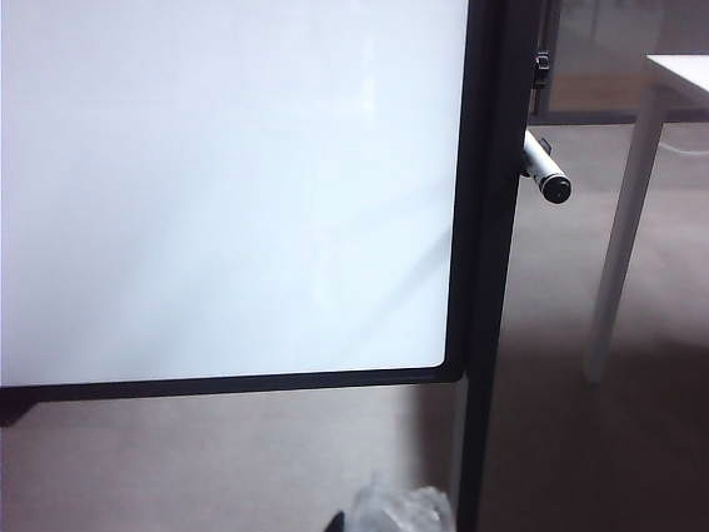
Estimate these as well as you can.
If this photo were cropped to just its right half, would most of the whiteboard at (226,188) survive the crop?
no

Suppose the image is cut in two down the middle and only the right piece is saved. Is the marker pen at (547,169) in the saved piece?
yes

